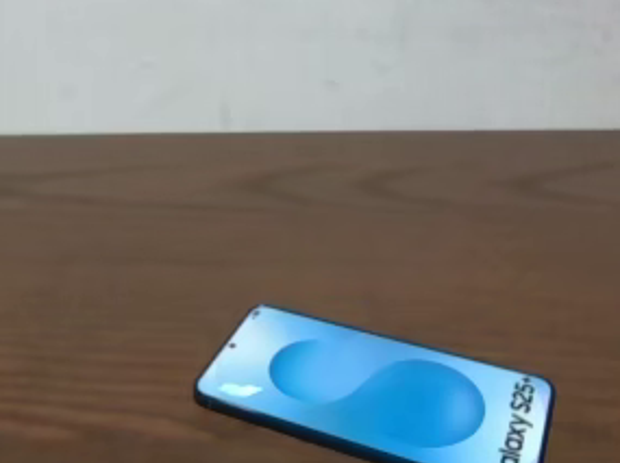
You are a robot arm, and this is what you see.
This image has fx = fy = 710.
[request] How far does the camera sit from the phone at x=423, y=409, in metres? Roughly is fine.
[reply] Approx. 0.32m.
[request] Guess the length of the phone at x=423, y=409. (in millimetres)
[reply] Approx. 156mm.
